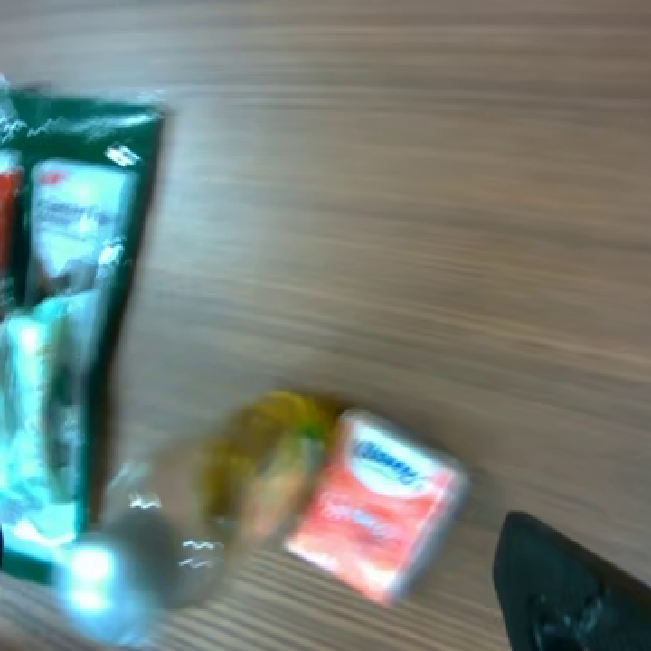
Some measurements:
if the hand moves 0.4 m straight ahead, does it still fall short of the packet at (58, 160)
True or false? False.
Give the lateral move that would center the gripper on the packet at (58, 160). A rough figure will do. Left 4 in.
